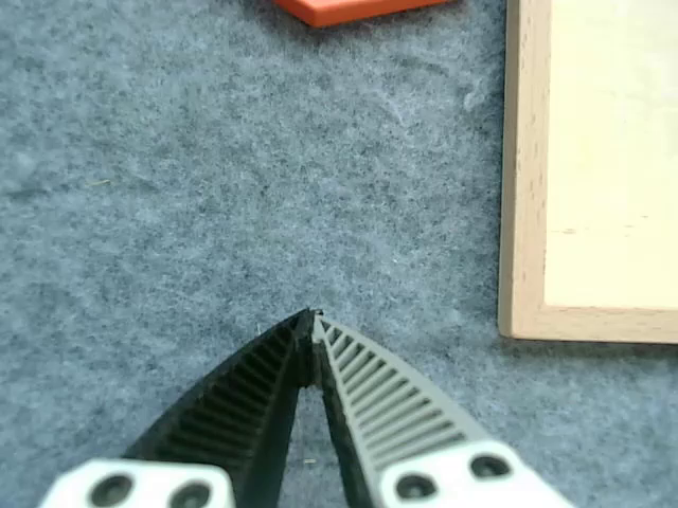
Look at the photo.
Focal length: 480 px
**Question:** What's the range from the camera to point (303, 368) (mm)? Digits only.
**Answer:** 115

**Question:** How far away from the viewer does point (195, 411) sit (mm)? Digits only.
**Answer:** 90

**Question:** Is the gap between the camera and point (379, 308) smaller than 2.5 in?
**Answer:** Nope.

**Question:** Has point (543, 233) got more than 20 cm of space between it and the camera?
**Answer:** Nope.

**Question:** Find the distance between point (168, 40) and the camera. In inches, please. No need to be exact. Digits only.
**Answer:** 5

